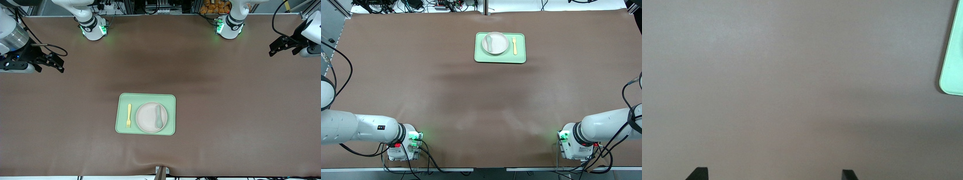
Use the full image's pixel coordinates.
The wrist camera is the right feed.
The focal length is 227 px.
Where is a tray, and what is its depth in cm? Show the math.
Pixel: (956, 59)
Edges: (956, 7), (956, 95)
Span in the image = 95 - 7 = 88 px
Actual span ~ 22.7 cm
Distance = focal length * actual span / span in the image = 227 * 22.7 / 88 = 58.6 cm
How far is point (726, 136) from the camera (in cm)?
64.8
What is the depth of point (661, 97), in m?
0.635
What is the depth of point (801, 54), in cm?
60.2
